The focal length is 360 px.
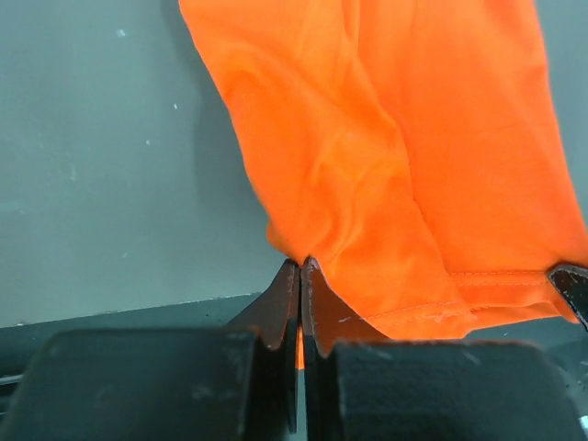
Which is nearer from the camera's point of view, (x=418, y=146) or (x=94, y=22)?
(x=94, y=22)

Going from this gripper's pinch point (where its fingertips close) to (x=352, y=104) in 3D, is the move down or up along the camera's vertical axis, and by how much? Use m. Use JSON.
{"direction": "up", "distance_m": 0.079}

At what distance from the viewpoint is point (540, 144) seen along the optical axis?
0.627ft

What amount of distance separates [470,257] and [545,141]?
0.07 meters

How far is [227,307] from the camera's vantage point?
216mm

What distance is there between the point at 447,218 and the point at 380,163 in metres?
0.05

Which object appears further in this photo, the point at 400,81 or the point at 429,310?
the point at 400,81

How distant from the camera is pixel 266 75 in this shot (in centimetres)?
16.0

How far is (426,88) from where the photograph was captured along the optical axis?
0.20 m

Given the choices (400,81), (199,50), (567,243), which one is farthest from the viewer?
(400,81)

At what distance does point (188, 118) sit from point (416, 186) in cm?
13.0

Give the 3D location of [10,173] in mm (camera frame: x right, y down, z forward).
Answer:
(-140, -23, 172)

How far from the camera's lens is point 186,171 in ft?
0.63

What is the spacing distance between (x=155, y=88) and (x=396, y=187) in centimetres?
13.4

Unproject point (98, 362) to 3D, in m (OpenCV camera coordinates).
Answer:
(-0.018, 0.013, 0.032)

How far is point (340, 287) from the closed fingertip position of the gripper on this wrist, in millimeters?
25

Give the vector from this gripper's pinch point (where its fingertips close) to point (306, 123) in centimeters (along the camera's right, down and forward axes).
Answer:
(0.3, -6.3, 1.4)

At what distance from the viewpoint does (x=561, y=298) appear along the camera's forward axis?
0.18 m

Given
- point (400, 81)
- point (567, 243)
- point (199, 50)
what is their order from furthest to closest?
point (400, 81), point (567, 243), point (199, 50)

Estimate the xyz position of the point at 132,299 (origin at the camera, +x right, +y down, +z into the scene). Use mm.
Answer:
(-93, 44, 200)

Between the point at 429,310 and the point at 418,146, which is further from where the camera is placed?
the point at 418,146

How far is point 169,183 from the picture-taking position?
0.19 meters

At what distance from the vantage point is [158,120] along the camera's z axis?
18.4 centimetres

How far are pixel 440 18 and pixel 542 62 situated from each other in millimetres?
65

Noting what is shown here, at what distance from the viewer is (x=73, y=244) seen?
0.19 meters

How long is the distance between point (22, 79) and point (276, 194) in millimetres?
133

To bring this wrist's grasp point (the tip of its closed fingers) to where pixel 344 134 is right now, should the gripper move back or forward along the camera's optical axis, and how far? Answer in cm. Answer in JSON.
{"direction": "forward", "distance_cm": 2.3}
